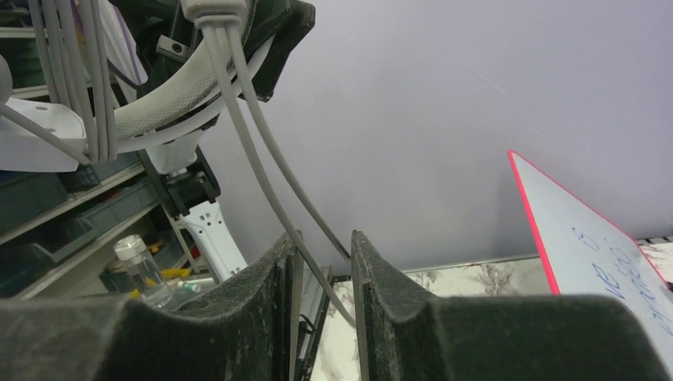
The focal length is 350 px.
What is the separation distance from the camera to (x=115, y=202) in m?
2.270

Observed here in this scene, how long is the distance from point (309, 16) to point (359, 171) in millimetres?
589

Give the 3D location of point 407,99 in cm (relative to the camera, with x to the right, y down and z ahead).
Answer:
(13.7, -18.4, 68.1)

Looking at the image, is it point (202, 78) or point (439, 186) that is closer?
point (202, 78)

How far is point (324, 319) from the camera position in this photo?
721 mm

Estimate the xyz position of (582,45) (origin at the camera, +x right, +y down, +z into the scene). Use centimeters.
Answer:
(43.0, -25.9, 60.0)

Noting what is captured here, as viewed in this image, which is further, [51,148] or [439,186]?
[439,186]

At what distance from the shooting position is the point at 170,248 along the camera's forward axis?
9.149ft

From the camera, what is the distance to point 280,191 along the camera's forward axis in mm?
815

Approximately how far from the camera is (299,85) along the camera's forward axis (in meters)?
0.703

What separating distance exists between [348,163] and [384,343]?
71.2 cm

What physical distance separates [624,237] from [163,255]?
2.844 meters

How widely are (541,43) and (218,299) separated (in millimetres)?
720

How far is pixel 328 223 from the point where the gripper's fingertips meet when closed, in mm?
681

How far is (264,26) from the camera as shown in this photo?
0.179 meters

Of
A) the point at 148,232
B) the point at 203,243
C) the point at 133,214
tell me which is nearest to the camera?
the point at 203,243

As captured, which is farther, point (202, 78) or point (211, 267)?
point (211, 267)

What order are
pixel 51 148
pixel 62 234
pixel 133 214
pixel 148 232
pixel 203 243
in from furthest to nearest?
pixel 148 232 → pixel 133 214 → pixel 62 234 → pixel 203 243 → pixel 51 148

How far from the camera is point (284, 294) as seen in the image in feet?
0.320

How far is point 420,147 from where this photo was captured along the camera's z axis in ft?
2.350

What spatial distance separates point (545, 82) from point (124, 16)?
2.176 ft

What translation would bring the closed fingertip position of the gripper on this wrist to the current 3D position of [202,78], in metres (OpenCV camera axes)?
(-0.064, -0.078, 0.027)

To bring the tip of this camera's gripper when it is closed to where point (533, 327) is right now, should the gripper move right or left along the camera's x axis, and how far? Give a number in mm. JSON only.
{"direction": "right", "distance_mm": 23}

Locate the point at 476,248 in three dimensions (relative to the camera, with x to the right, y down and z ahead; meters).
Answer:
(0.319, 0.128, 0.792)

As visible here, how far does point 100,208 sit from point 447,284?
7.432ft

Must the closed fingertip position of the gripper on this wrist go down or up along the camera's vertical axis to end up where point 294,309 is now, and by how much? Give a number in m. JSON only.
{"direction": "down", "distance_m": 0.021}

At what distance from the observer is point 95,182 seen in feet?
7.121
